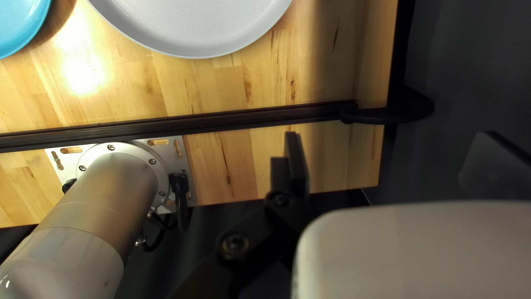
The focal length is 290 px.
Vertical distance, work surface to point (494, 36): 0.041m.
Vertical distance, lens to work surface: 0.371m.
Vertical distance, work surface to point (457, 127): 0.031m.
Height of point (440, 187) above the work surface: 0.032m.
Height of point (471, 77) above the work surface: 0.030m.
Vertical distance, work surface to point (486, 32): 0.030m.
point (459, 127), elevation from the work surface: 0.033m.
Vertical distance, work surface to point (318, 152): 0.000m.
